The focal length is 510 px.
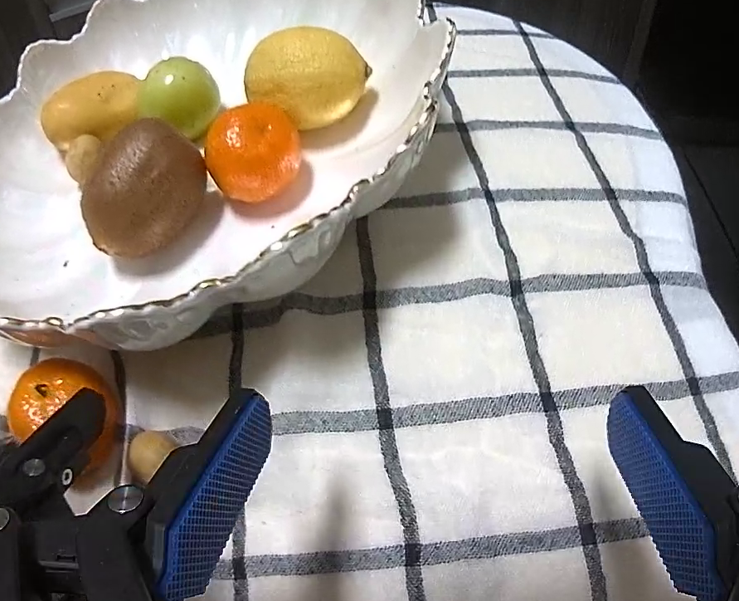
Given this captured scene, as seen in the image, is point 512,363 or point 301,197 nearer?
point 512,363

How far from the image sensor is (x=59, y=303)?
0.701 feet

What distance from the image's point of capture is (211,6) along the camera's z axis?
0.299 metres

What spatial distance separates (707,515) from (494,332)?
0.137 metres

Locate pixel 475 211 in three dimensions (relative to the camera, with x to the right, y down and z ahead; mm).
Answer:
(49, -42, 233)

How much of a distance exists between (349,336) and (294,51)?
0.446 feet

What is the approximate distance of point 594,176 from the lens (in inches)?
9.36

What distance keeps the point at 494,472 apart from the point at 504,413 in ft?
0.076

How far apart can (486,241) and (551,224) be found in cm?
3.2

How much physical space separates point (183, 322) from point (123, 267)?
9.0 centimetres

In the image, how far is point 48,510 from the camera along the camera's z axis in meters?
0.106

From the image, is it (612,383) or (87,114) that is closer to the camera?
(612,383)

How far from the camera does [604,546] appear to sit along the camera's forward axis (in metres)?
0.148

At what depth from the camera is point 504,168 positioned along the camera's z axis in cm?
24.6

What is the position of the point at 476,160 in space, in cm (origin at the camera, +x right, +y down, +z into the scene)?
(5.4, -7.1, 25.1)

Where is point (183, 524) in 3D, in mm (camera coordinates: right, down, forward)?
(-32, 38, 77)

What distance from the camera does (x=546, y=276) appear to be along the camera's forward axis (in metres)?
0.210

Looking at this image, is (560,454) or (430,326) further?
(430,326)

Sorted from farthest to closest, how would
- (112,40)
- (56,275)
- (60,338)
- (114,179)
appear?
(112,40) → (56,275) → (114,179) → (60,338)

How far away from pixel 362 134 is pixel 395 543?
0.189 metres

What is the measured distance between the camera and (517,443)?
6.86 inches

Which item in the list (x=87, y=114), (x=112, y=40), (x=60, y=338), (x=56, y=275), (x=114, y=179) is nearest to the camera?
(x=60, y=338)

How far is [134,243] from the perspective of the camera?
0.207 m
